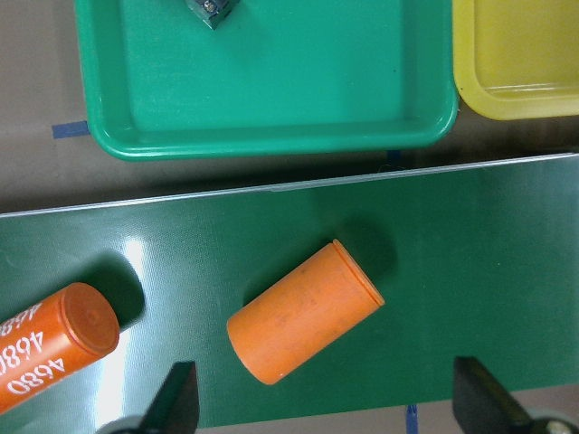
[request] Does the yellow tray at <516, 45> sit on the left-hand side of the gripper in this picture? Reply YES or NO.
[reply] NO
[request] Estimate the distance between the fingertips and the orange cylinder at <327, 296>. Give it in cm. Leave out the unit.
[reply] 7.2
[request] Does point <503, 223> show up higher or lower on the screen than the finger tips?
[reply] higher
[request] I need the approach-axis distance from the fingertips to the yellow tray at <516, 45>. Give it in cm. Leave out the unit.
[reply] 16.5
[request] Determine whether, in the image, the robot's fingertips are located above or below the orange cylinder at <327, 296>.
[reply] below
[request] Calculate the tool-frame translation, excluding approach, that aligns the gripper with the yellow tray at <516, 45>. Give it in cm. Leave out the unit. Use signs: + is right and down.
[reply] 15.1, -16.6
